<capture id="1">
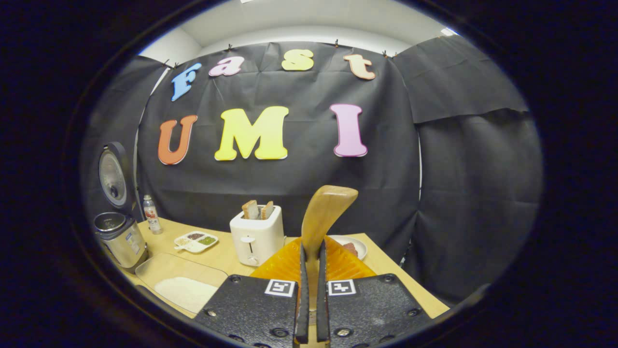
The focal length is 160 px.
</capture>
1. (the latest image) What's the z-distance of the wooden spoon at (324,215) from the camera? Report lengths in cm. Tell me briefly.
The wooden spoon at (324,215) sits 10.8cm from the camera.
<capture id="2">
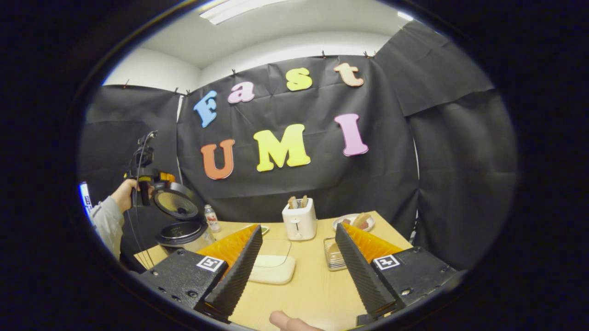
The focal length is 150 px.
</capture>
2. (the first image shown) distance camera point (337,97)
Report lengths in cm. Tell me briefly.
Relative to the camera, point (337,97) sits at a depth of 72.2cm.
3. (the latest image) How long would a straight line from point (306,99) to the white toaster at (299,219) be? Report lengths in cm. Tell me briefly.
Point (306,99) and the white toaster at (299,219) are 86.9cm apart.
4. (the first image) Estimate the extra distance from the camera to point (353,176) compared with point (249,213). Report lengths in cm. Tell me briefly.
From the viewpoint, point (353,176) is farther than point (249,213) by approximately 27.3cm.
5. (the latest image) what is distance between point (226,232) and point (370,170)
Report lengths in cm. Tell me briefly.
The actual distance between point (226,232) and point (370,170) is close to 96.6cm.
